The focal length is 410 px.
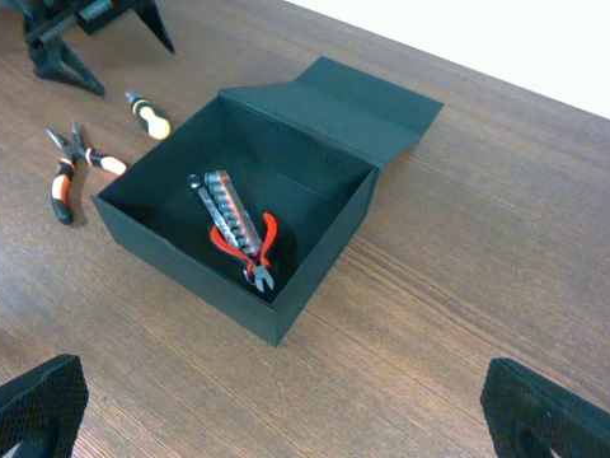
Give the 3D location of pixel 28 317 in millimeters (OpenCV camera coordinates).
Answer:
(-261, 83, 373)

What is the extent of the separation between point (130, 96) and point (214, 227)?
0.250 m

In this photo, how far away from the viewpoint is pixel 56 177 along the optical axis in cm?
45.2

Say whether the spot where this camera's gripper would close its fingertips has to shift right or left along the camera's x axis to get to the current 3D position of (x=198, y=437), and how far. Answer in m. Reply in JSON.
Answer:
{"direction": "left", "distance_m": 0.080}

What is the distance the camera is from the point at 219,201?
0.444 m

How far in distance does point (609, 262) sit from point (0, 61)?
0.847 m

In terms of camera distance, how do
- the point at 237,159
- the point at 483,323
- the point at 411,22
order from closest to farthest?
the point at 483,323
the point at 237,159
the point at 411,22

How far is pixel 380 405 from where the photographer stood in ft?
1.154

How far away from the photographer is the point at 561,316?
0.412 metres

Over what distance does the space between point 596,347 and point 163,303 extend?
0.409m

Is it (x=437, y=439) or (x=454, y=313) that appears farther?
(x=454, y=313)

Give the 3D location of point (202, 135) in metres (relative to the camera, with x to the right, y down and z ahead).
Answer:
(-0.115, -0.105, 0.457)

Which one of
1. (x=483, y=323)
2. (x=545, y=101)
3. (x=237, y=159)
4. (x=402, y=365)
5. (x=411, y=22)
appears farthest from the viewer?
(x=411, y=22)

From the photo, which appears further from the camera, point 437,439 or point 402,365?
point 402,365

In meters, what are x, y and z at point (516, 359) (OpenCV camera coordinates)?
(0.192, 0.118, 0.383)

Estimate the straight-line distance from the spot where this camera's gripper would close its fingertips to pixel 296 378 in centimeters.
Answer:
28.1

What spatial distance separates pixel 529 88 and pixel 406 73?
184 mm

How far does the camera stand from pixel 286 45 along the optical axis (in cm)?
65.7

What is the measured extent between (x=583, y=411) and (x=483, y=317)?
0.361 metres

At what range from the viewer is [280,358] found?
36.8 cm

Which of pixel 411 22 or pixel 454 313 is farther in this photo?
pixel 411 22

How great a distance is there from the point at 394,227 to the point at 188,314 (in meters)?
0.237

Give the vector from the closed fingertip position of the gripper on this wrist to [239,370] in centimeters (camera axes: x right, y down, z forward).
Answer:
(-5.2, 9.0, 26.4)

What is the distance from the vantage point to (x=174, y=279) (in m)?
0.401

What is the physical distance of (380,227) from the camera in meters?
0.460

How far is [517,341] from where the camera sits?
0.394 meters

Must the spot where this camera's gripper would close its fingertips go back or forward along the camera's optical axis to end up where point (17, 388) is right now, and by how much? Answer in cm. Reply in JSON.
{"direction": "back", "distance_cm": 2.3}
